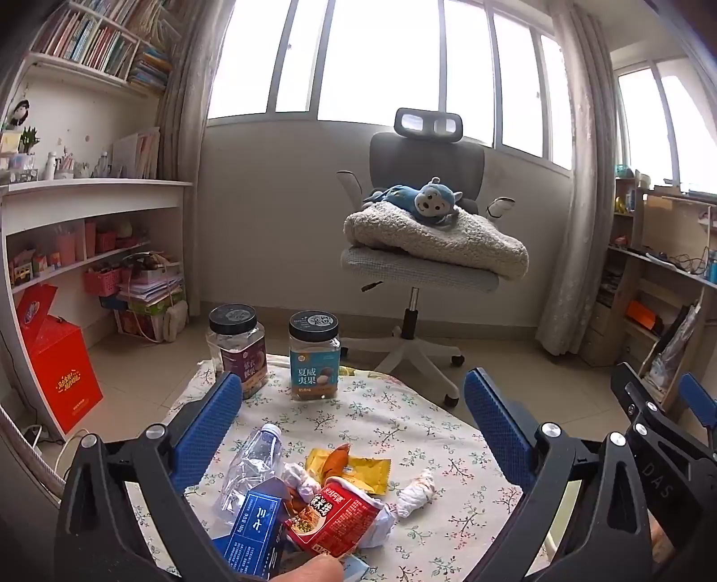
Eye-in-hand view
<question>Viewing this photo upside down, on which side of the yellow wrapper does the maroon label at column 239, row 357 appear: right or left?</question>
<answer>Right.</answer>
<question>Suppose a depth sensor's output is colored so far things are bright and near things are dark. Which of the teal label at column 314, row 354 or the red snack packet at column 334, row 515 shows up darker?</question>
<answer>The red snack packet.</answer>
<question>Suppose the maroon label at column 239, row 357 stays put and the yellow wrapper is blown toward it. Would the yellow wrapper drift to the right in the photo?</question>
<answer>No.</answer>
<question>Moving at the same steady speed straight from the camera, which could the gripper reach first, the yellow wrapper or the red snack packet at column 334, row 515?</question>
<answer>The red snack packet.</answer>
